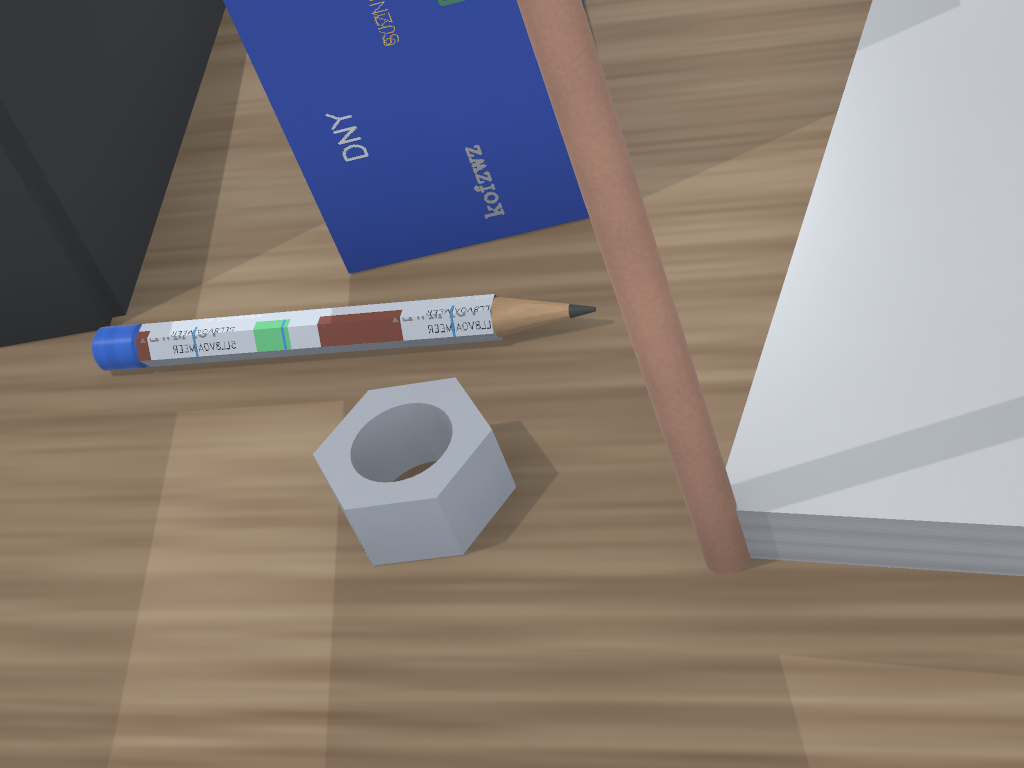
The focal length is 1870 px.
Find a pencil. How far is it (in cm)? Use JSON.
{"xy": [324, 331], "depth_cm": 40.9}
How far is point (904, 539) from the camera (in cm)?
32.3
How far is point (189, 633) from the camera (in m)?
0.37
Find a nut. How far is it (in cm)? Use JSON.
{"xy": [403, 444], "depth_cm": 37.8}
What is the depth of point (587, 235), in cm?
42.0
